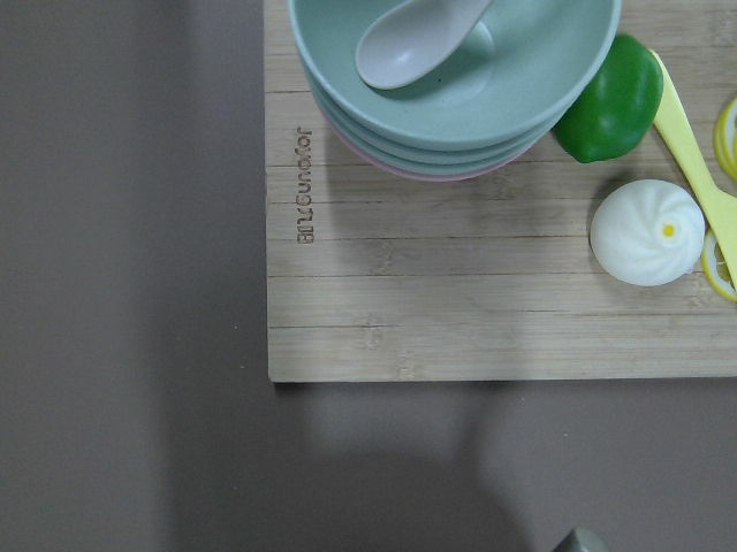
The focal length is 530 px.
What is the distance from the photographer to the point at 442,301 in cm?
31.9

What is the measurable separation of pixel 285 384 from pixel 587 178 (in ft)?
0.730

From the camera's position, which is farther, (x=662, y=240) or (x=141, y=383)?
(x=141, y=383)

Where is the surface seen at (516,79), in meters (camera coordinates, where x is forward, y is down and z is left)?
(0.256, -0.094, -0.071)

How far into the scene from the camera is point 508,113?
24.3 centimetres

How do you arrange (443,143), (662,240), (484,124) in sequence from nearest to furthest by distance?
(443,143), (484,124), (662,240)

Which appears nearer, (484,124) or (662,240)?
(484,124)

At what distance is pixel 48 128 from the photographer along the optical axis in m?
0.337

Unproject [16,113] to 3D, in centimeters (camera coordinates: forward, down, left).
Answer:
(33.8, -10.3, 22.5)

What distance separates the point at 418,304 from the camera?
31.9cm

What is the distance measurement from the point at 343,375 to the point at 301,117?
15.7 centimetres

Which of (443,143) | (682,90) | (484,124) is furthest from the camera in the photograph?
(682,90)

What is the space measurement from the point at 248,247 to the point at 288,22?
139 millimetres

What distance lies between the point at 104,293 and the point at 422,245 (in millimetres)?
201

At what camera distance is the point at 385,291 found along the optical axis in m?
0.320

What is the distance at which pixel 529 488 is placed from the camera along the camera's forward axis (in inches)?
12.90

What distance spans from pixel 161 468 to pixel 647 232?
0.318 metres

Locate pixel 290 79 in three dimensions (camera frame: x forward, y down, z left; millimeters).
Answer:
(320, -117, 48)

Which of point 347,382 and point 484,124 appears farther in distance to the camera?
point 347,382

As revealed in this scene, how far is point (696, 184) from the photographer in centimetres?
31.0

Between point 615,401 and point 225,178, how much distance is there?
0.278 metres

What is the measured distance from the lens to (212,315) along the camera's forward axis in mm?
333

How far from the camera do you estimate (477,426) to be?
1.078 ft
